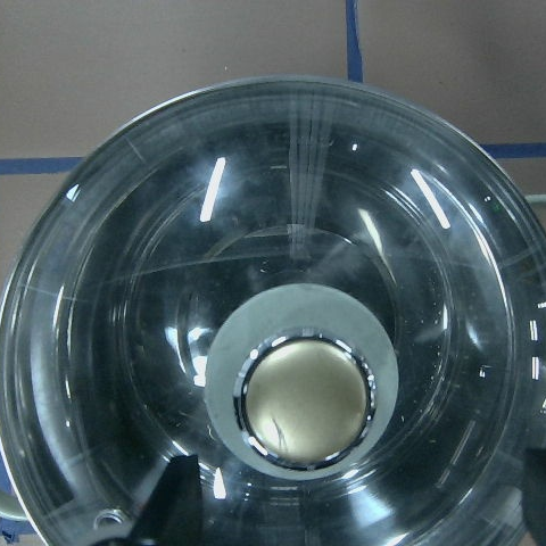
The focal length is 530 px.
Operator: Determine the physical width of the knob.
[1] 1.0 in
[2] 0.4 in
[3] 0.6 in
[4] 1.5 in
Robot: 4
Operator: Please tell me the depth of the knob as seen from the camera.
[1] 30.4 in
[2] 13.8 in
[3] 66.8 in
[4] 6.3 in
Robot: 4
